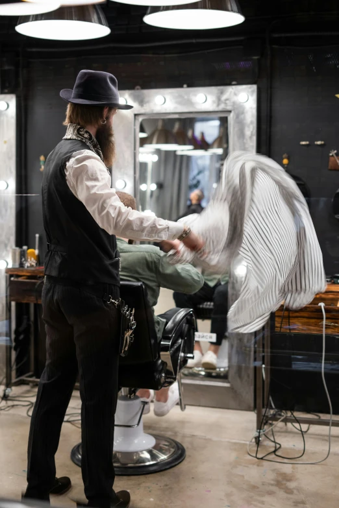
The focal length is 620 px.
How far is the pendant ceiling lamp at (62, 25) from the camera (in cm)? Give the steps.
Endpoints: (14, 27), (107, 22)
Actual size ≈ 38.8 cm
Apparent size = √((107 - 14)² + (27 - 22)²) = 93 px
Distance = focal length · actual size / apparent size = 620 · 38.8 / 93 = 258.7 cm
